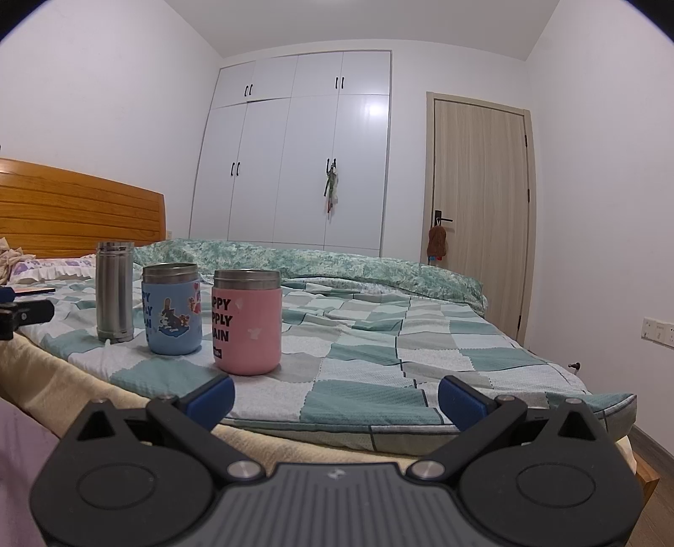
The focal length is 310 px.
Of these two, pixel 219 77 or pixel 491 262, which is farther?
pixel 219 77

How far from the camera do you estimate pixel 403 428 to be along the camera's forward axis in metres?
0.199

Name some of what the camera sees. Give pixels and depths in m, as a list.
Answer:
- folded green quilt [337,263]: 1.203 m
- wooden headboard [76,211]: 1.261 m
- door [480,223]: 2.128 m
- white wardrobe [295,160]: 2.317 m

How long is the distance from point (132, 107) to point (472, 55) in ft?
9.160

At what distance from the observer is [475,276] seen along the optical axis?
218.0 cm

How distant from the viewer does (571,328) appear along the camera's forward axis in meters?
1.533

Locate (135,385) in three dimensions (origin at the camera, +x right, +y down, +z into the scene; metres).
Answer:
(-0.184, 0.074, 0.235)

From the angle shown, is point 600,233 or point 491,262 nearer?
point 600,233

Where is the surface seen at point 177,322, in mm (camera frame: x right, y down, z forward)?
(-197, 23, 345)

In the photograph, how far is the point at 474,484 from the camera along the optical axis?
48mm

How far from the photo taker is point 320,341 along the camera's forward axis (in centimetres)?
48.9

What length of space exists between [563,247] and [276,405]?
2158 mm

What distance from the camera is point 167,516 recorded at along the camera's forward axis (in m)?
0.038

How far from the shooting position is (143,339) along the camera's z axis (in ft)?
1.298

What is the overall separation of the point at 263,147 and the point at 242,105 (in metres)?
0.547

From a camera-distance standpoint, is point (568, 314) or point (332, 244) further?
point (332, 244)

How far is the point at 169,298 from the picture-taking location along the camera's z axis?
1.104 feet

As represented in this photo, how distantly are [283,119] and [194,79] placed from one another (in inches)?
38.91
